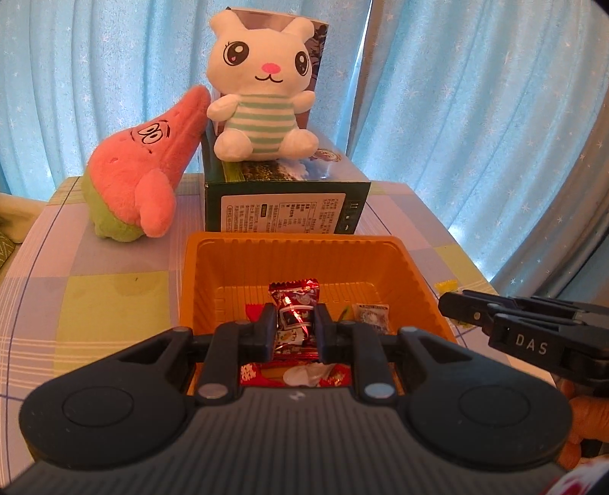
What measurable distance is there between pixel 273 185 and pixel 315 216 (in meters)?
0.07

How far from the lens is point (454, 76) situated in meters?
0.49

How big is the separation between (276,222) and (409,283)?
0.18 metres

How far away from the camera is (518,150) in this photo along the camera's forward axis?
62.0 cm

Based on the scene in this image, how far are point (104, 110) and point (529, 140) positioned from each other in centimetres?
114.1

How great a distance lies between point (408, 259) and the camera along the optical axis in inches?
13.37

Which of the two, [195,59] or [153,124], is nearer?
[153,124]

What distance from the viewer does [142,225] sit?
0.30m

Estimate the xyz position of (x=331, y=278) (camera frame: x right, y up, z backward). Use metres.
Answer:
(0.046, -0.048, -0.368)

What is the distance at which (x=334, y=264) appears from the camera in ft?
1.18

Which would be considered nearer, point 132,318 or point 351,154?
point 132,318

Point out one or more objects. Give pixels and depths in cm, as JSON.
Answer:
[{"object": "pink star plush", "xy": [144, 175], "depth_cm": 31.0}, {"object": "white plush bunny", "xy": [262, 98], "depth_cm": 26.6}, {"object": "red candy packet", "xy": [295, 304], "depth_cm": 15.4}, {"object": "orange plastic tray", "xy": [212, 273], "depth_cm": 31.8}, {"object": "green box", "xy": [286, 205], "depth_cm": 32.6}, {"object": "checked table", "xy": [95, 297], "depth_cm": 27.8}]

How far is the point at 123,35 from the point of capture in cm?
39.8

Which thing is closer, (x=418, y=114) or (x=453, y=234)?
(x=418, y=114)

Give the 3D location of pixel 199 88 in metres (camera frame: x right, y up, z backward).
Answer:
(-0.133, 0.209, -0.334)

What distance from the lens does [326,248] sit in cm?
34.3

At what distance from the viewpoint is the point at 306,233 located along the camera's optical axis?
0.34 metres

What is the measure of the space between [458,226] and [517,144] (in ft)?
1.12
